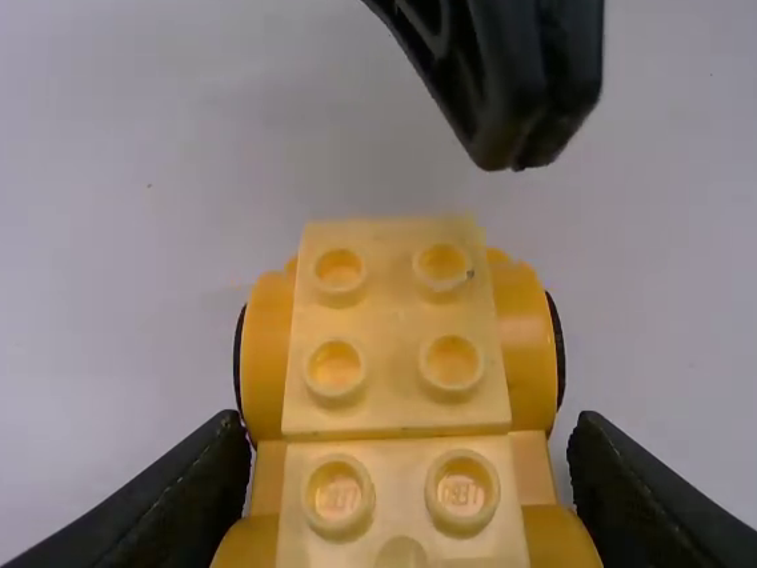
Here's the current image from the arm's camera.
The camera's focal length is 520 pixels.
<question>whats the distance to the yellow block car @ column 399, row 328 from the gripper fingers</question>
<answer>~2.5 cm</answer>
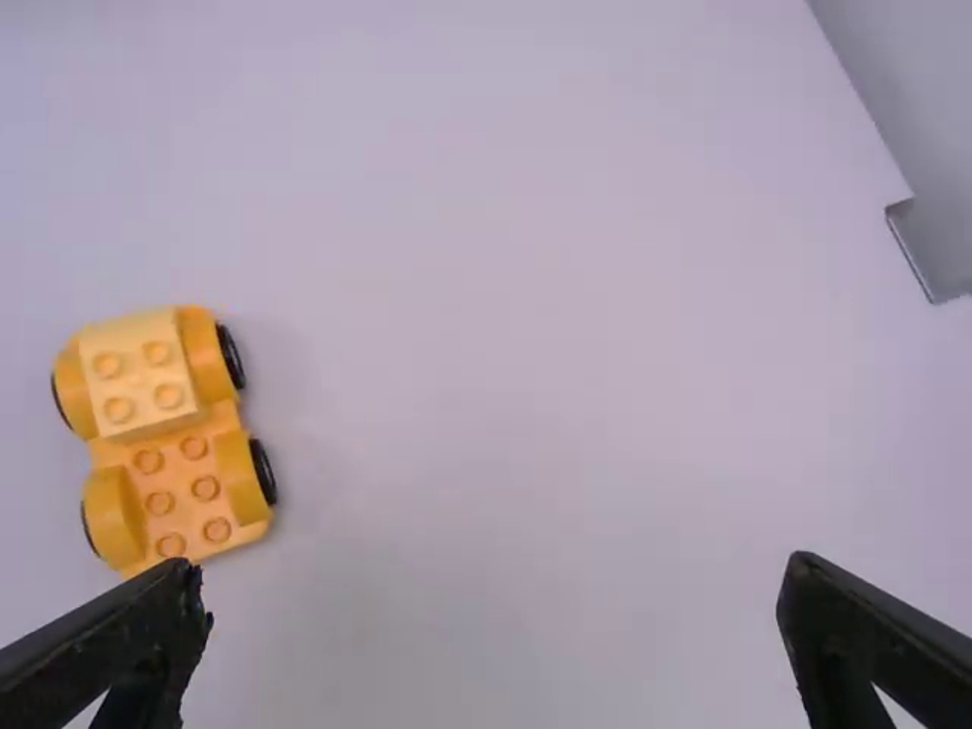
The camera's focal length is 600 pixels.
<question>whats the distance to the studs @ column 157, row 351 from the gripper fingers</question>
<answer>~16.5 cm</answer>
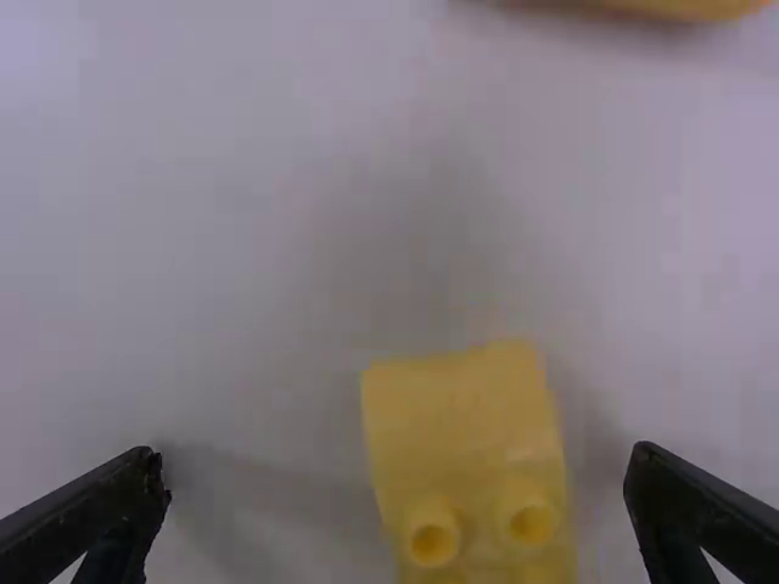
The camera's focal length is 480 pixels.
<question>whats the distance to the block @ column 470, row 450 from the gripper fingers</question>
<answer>~2.6 cm</answer>
